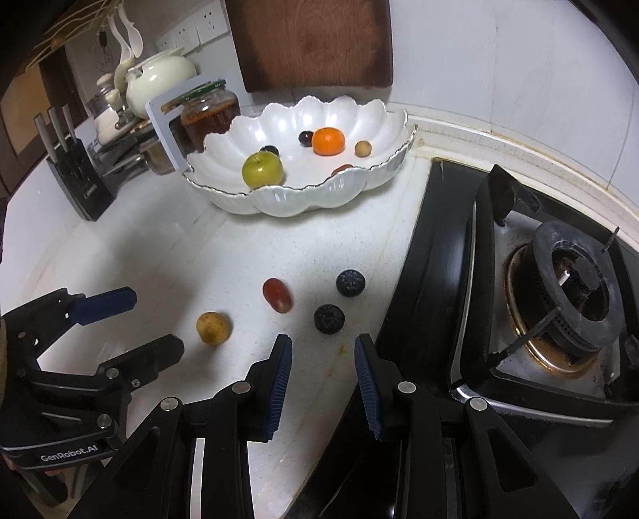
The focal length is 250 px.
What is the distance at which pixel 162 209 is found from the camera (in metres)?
0.325

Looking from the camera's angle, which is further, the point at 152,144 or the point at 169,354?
the point at 152,144

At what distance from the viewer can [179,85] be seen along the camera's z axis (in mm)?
280

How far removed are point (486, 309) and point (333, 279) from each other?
121 mm

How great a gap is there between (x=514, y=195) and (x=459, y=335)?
0.449 ft

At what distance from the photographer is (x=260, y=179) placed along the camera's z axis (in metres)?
0.248

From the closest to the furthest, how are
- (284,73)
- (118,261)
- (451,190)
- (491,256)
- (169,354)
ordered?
(169,354), (491,256), (451,190), (118,261), (284,73)

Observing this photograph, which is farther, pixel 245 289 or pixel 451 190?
pixel 451 190

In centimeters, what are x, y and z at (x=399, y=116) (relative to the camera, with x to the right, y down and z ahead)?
(9.7, -20.2, 25.7)

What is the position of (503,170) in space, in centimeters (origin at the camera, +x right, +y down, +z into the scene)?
(16.4, -9.5, 16.5)

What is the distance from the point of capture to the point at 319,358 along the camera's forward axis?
164 millimetres

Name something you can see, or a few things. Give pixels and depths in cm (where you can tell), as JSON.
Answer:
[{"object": "knife block", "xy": [78, 180]}, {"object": "red grape", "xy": [276, 294], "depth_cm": 18.4}, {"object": "black gas stove", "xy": [559, 288]}]

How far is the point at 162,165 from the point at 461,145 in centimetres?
55.1

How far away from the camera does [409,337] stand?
0.522 ft

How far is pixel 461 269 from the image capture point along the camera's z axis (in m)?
0.184

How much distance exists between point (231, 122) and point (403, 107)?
0.881ft

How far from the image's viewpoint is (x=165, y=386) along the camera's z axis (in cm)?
16.1

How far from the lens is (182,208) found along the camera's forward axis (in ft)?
1.019
